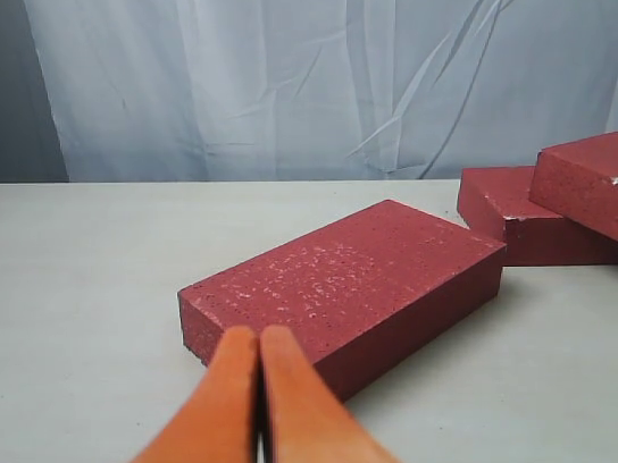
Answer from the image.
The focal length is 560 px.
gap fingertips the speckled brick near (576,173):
0.446 meters
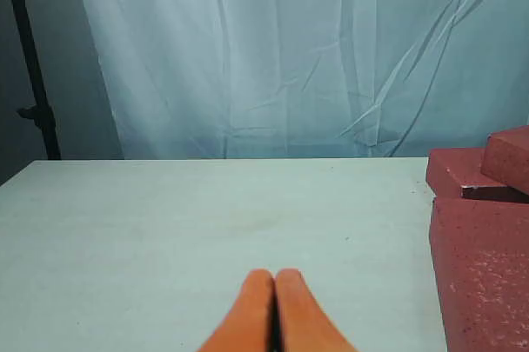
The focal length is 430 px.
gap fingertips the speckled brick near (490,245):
0.330 meters
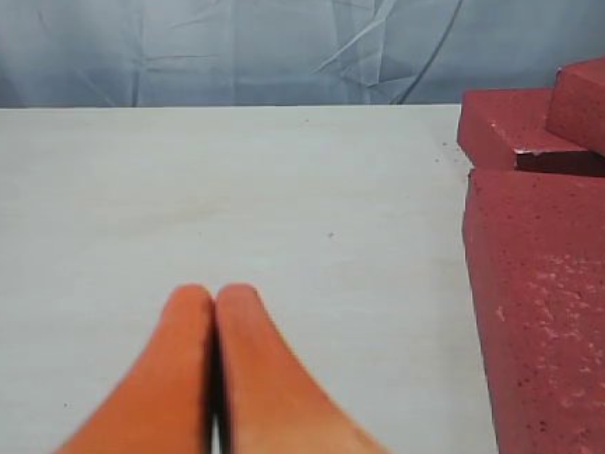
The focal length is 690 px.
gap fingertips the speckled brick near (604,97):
0.445 meters
